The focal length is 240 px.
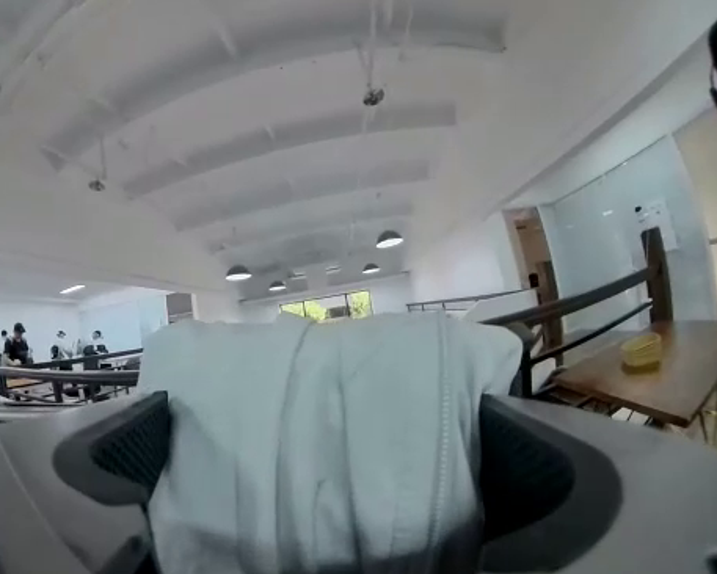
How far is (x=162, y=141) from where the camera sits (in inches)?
84.09

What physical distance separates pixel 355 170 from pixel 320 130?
3.987 ft

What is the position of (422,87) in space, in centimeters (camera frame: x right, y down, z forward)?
(95.9, -257.7, 260.5)

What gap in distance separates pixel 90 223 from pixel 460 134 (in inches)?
247.56

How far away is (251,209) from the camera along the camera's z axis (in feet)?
14.332

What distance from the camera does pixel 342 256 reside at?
7377 mm

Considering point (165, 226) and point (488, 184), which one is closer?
point (488, 184)

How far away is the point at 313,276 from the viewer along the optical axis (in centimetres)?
717.8

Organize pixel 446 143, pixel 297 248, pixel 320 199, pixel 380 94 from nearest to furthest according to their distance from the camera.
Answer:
pixel 380 94, pixel 446 143, pixel 320 199, pixel 297 248

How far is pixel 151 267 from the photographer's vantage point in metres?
3.731

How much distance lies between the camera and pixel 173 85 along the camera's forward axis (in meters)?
1.505

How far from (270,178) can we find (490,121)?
3519mm

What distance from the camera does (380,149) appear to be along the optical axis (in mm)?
3772

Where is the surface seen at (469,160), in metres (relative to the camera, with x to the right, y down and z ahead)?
(1.821, -1.955, 3.472)

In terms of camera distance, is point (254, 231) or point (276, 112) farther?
point (254, 231)

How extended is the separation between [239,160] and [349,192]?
2283 mm

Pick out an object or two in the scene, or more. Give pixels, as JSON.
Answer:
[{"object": "wooden table", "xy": [661, 372]}, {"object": "draped garment", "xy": [308, 475]}]

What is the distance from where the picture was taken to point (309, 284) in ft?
23.402
